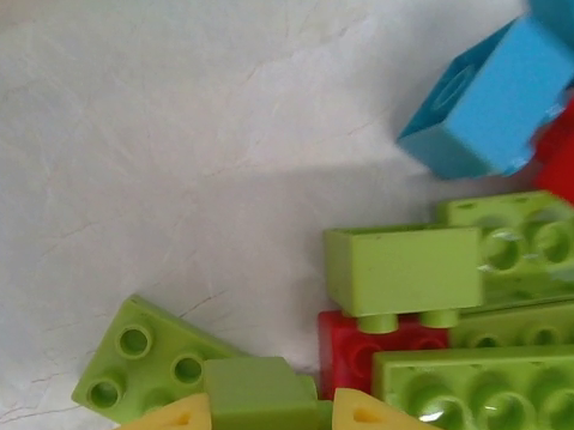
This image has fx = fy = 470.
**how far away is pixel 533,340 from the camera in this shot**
around 126 millimeters

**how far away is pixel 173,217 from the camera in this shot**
around 133 millimeters

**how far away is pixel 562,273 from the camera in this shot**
around 136 millimeters

